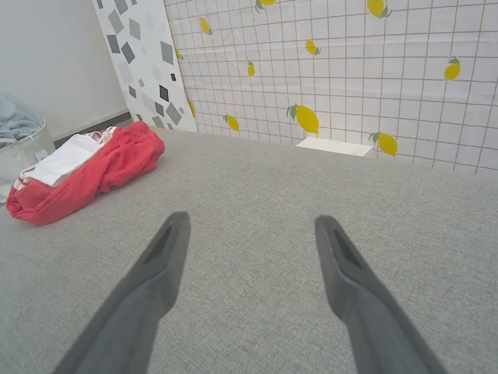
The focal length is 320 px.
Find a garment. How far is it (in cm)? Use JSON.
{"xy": [38, 203], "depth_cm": 38.8}
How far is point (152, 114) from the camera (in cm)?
160.6
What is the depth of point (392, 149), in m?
0.88
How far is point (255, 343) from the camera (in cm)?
20.7
